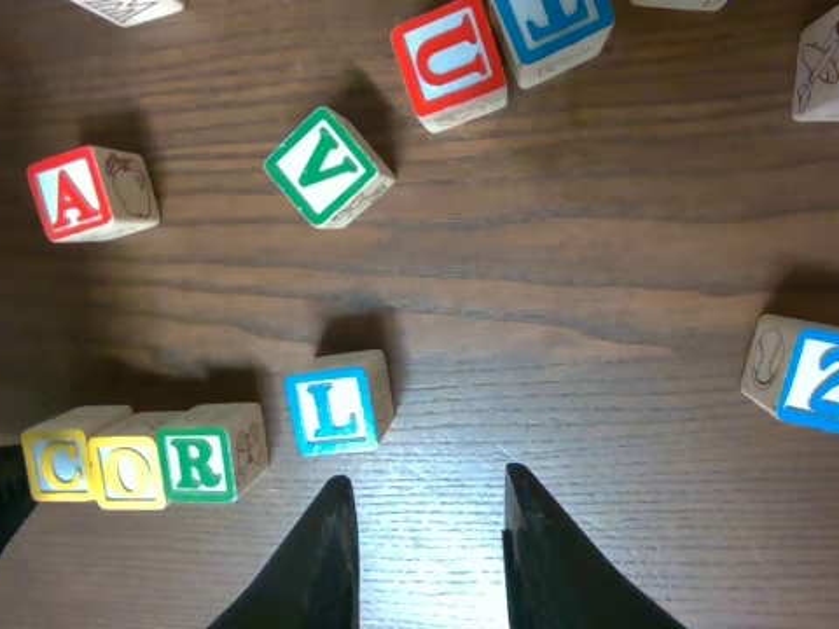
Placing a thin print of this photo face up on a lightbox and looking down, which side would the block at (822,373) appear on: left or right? right
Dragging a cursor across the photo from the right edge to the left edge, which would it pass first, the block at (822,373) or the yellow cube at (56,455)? the block
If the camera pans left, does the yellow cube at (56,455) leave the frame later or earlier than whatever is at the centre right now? later
